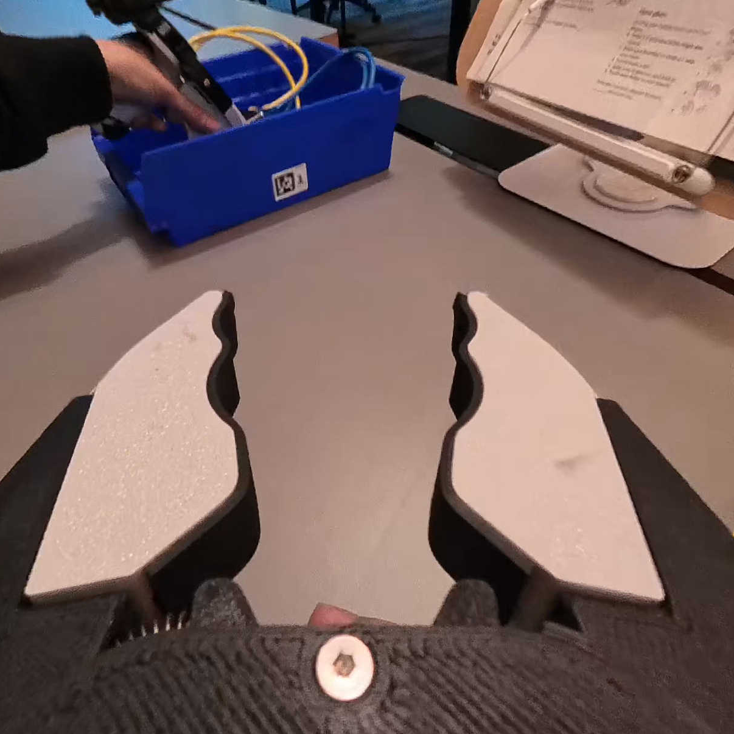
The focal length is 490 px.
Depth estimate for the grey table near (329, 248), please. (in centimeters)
The grey table near (329, 248) sits about 46.4 centimeters away.
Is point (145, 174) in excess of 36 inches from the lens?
Nope
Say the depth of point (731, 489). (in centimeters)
Roughly 30.1 centimeters.
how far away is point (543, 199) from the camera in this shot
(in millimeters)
504 millimeters.
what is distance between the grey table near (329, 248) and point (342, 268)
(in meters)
About 0.035 meters.
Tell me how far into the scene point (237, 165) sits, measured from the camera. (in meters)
0.437 meters or so.
